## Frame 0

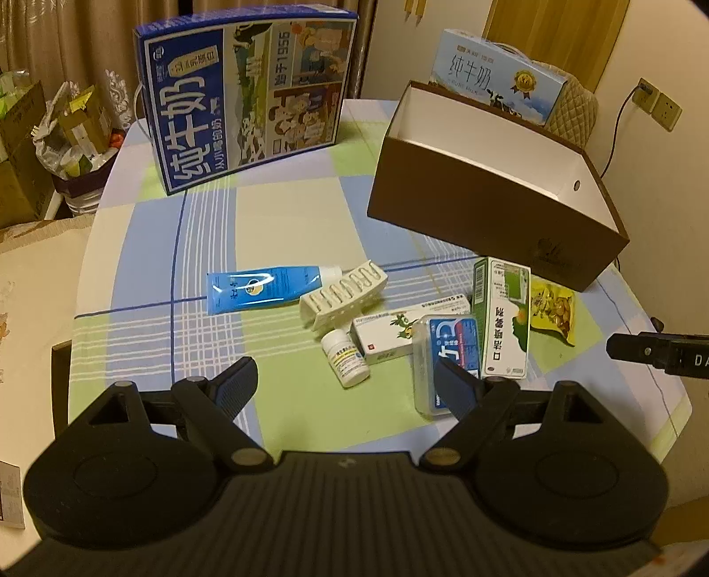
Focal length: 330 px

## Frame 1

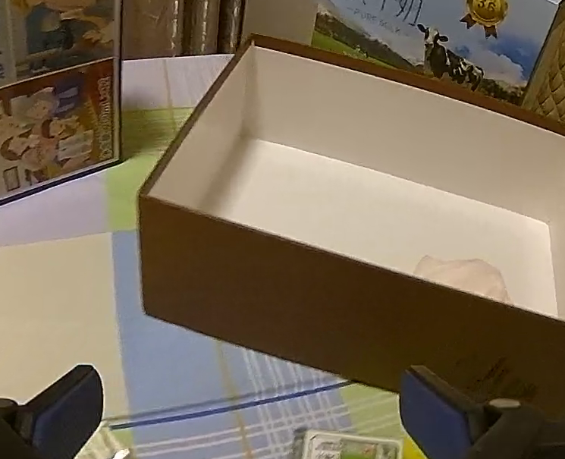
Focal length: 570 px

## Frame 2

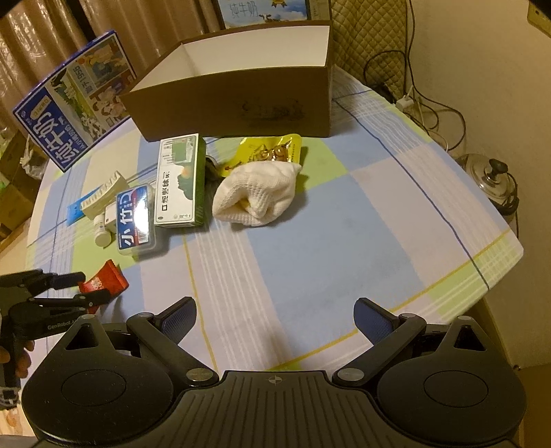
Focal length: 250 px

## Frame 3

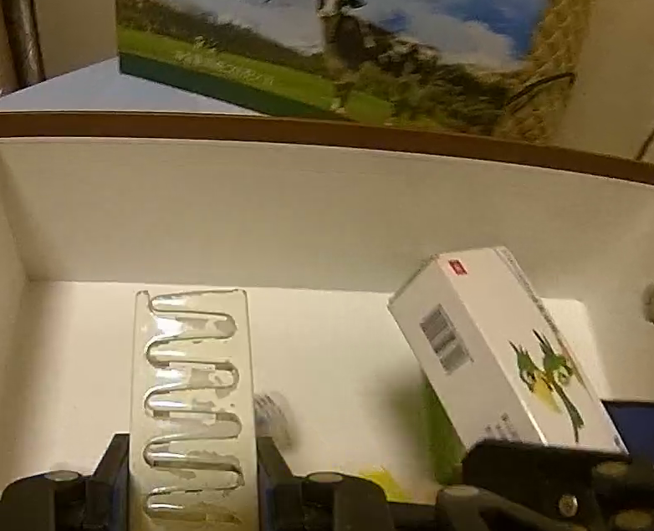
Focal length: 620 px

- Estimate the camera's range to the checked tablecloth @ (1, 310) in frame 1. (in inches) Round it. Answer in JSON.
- {"estimate_in": 15}
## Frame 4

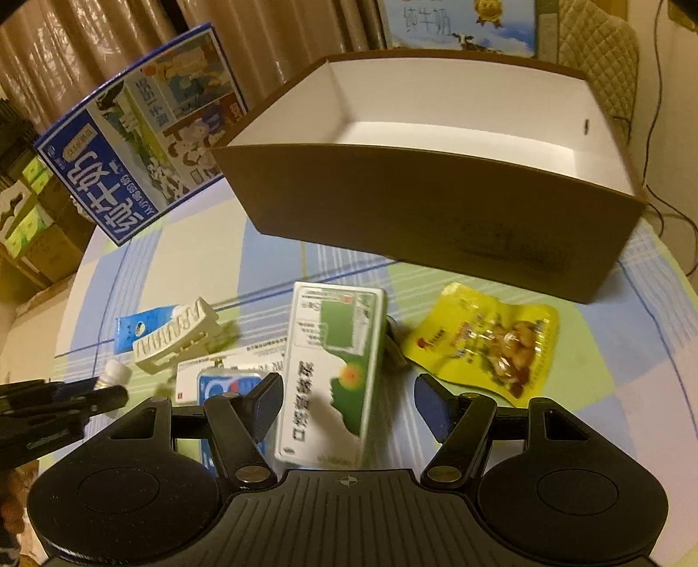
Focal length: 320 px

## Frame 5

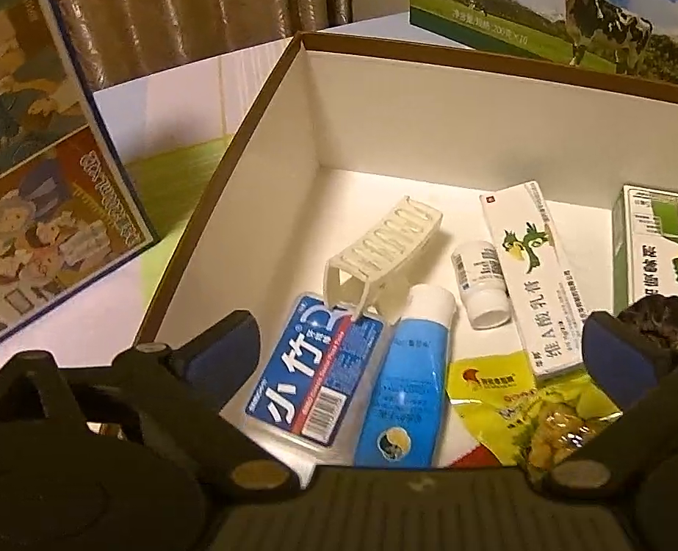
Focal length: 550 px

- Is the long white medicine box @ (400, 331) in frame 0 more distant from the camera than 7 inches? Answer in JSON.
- {"estimate": true}
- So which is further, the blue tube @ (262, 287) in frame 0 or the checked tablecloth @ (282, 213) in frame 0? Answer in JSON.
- {"estimate": "checked tablecloth"}
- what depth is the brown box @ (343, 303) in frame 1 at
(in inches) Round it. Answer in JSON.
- {"estimate_in": 13}
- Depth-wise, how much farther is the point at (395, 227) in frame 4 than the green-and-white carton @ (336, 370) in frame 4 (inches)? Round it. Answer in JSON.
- {"estimate_in": 3}
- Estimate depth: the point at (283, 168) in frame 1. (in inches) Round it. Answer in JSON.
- {"estimate_in": 22}
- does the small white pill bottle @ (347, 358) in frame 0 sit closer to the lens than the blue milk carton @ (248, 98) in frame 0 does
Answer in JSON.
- {"estimate": true}
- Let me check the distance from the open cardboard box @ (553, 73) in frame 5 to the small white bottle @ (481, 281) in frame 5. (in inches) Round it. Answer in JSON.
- {"estimate_in": 5}
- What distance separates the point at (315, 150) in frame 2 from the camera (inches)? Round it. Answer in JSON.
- {"estimate_in": 14}
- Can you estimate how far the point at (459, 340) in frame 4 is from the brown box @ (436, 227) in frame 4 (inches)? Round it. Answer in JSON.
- {"estimate_in": 3}
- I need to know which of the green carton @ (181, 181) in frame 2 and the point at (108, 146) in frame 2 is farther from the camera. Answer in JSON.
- {"estimate": "point at (108, 146) in frame 2"}
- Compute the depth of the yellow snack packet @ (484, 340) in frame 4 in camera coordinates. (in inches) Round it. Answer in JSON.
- {"estimate_in": 9}
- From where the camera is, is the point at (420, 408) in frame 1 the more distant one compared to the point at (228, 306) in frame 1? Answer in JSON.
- {"estimate": false}
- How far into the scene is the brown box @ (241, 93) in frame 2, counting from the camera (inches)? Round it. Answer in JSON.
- {"estimate_in": 12}
